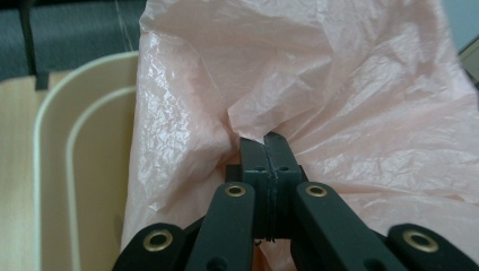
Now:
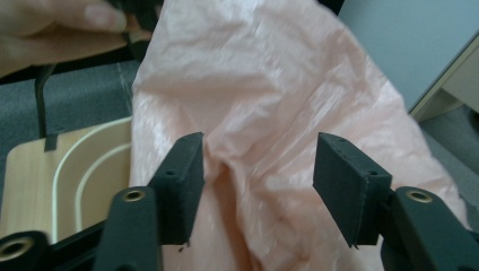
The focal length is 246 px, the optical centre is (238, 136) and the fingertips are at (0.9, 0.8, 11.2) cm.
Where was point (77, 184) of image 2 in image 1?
[69, 130]
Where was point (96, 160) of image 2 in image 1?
[93, 104]
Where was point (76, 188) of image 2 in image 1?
[67, 133]
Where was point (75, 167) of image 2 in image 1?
[65, 109]
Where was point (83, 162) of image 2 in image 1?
[76, 100]
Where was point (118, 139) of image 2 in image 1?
[119, 80]
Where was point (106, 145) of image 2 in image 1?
[105, 84]
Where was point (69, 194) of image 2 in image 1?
[58, 142]
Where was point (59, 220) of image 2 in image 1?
[43, 170]
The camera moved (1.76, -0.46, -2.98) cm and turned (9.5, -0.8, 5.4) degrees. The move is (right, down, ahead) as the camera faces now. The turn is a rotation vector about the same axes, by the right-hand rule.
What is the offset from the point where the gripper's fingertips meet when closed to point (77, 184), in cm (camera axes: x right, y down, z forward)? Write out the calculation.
In image 1: (69, 130)
Lens distortion: small
Without the rotation = (69, 130) rotated by (-9.5, 0.8, -5.4) degrees = (74, 187)
Disparity in x = 74 - 77 = -3 px, too small to triangulate
Estimated depth ≈ 14.5 cm
Right of the camera = (x - centre x) × depth / focal length = (77 - 238) × 14.5 / 246 = -9.5 cm
Down from the camera = (y - centre y) × depth / focal length = (184 - 136) × 14.5 / 246 = 2.8 cm
Offset = (right, down, depth) - fingertips = (-9.5, 2.8, 14.5) - (0.9, 0.8, 11.2) = (-10.4, 2.0, 3.3) cm
Between the fingers? no
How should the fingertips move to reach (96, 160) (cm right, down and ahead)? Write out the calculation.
In image 1: (93, 104)
Lens distortion: small
Without the rotation = (93, 104) rotated by (-9.5, 0.8, -5.4) degrees = (98, 158)
Disparity in x = 98 - 96 = 2 px, too small to triangulate
Estimated depth ≈ 15.9 cm
Right of the camera = (x - centre x) × depth / focal length = (96 - 238) × 15.9 / 246 = -9.2 cm
Down from the camera = (y - centre y) × depth / focal length = (160 - 136) × 15.9 / 246 = 1.6 cm
Offset = (right, down, depth) - fingertips = (-9.2, 1.6, 15.9) - (0.9, 0.8, 11.2) = (-10.1, 0.8, 4.7) cm
Between the fingers? no
